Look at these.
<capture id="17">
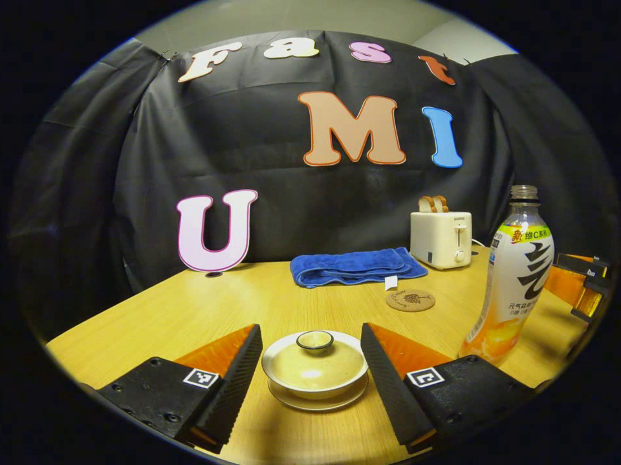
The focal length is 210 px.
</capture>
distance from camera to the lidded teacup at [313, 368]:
99 mm
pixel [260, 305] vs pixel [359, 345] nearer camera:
pixel [359, 345]
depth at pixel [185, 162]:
609 mm
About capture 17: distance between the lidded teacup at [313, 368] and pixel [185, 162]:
782 mm
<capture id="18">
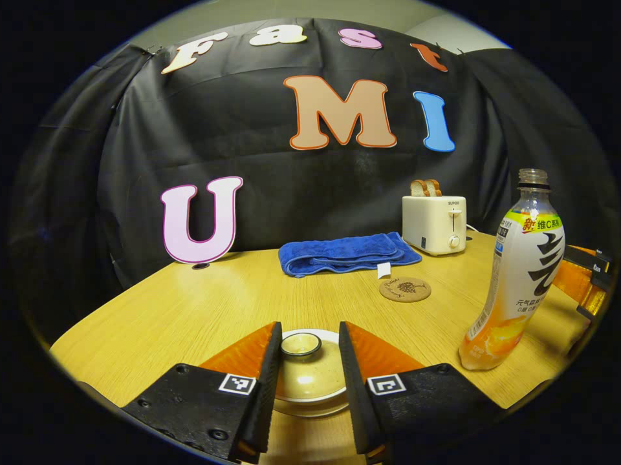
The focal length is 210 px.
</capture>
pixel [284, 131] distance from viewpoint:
564 mm
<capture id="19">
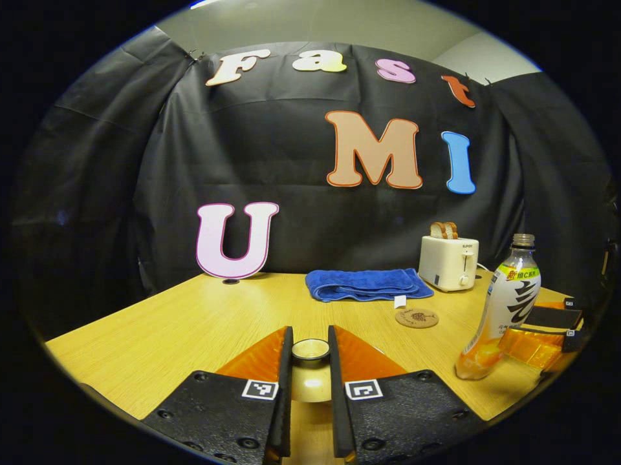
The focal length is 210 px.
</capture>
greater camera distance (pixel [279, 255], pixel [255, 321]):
pixel [279, 255]
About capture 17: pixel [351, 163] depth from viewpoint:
615 mm
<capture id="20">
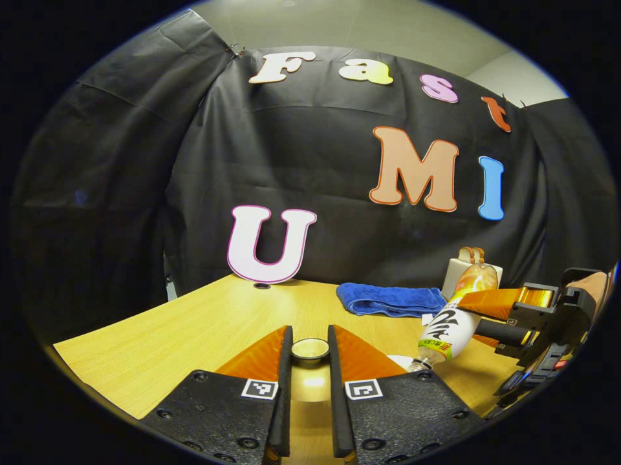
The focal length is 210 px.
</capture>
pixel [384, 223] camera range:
662 mm
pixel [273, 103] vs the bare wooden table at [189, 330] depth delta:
392 mm
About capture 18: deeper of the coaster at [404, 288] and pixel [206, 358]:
the coaster at [404, 288]
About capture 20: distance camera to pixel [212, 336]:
289 mm
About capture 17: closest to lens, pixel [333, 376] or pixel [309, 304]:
pixel [333, 376]
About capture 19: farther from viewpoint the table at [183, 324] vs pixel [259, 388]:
the table at [183, 324]
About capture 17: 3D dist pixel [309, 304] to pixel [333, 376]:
262 mm
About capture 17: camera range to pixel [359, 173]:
620 mm
